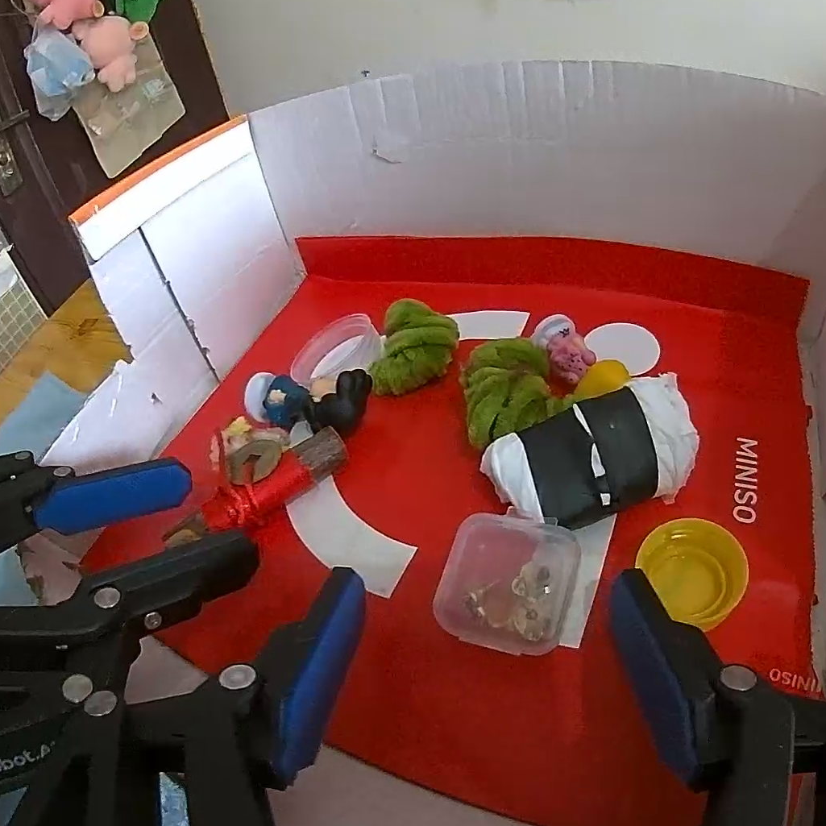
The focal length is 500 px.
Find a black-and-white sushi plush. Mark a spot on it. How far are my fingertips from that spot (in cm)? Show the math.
Where the fingertips would meet: pixel (488, 588), depth: about 12.9 cm
Black-and-white sushi plush: pixel (624, 448), depth: about 13.7 cm
Forward = object depth - fingertip depth = 13.7 - 12.9 = 0.8 cm
Right of the fingertips: about 3.9 cm
Down from the fingertips: about -3.7 cm
Distance = sqrt(forward^2 + right^2 + down^2) = sqrt(0.8^2 + 3.9^2 + (-3.7)^2) = 5.4 cm
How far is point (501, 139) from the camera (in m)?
0.18
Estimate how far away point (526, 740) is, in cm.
10.6
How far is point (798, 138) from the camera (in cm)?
12.5
